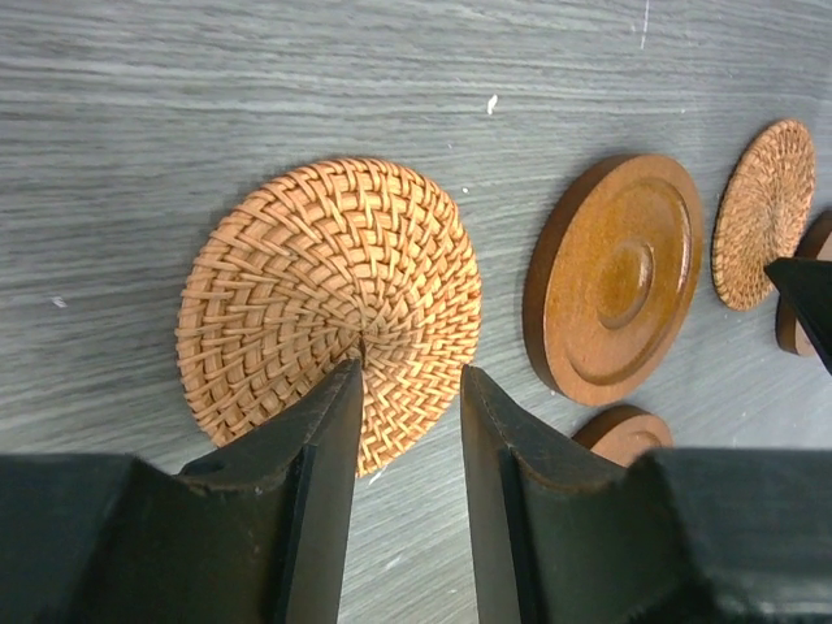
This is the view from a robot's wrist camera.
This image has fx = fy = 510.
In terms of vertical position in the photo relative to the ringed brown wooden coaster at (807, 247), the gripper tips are further down.
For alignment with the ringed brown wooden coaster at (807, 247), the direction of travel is right.
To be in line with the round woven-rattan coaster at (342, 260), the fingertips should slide 18 millimetres left.
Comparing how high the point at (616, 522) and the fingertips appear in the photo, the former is lower.
